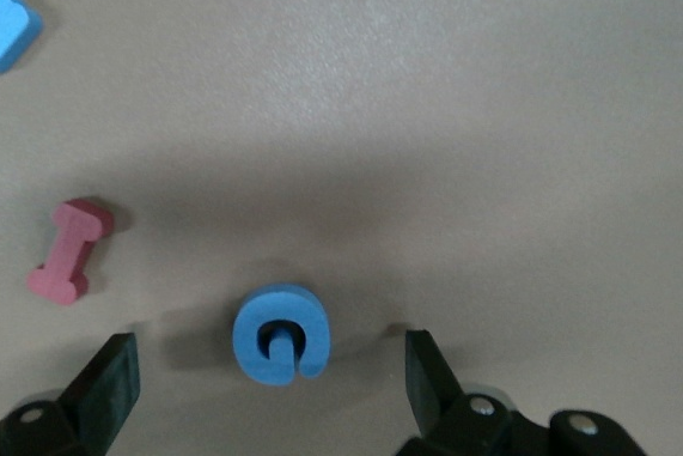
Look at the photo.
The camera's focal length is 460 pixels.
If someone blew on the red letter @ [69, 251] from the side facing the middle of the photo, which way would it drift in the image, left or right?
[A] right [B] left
[B]
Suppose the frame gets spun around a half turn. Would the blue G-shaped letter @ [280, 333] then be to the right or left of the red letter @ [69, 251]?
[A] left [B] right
[A]
